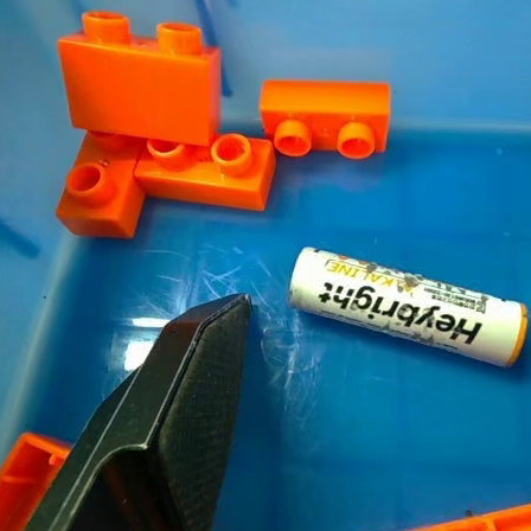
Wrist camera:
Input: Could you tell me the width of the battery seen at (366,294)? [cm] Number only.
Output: 1.3
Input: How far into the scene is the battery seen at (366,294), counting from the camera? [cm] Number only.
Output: 9.6
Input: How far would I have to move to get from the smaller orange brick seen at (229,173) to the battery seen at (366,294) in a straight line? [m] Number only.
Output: 0.045
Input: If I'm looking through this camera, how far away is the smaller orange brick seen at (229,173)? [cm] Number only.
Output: 11.1
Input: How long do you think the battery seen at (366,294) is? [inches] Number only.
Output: 1.9
